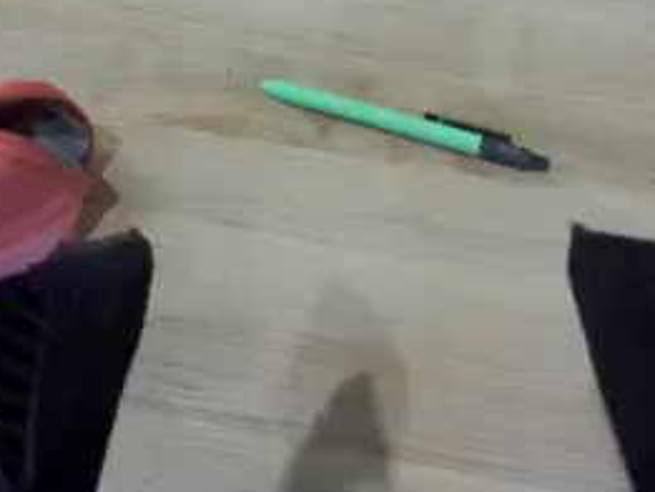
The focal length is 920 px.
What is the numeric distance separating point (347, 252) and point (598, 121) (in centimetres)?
13.9

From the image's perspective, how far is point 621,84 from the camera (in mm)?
447

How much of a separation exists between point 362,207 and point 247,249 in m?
0.06

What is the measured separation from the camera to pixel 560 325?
41.5 cm

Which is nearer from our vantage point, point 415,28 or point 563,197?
point 563,197

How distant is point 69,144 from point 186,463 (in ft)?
0.51

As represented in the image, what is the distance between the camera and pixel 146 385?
42.3 centimetres

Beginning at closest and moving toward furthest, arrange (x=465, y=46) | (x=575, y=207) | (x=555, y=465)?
(x=555, y=465)
(x=575, y=207)
(x=465, y=46)

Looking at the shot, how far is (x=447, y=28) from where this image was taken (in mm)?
464

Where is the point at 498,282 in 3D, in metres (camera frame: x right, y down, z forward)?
(0.079, 0.017, 0.423)

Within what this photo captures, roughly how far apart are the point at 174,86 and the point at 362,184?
0.11 metres

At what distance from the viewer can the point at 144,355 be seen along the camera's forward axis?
1.401 feet

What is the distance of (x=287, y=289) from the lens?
0.43 meters

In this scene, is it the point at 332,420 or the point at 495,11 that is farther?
the point at 495,11

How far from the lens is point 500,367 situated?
16.21 inches

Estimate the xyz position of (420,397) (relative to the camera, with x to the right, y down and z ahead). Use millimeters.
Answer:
(41, 67, 411)

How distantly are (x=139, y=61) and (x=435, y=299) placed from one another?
196 mm

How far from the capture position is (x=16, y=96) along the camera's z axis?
386mm

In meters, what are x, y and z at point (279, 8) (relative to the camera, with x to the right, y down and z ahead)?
(-0.025, -0.125, 0.476)

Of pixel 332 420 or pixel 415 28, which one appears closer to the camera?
pixel 332 420

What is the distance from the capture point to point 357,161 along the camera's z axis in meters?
0.45

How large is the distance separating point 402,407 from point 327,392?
34 mm

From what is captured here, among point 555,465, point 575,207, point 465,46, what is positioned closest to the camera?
point 555,465
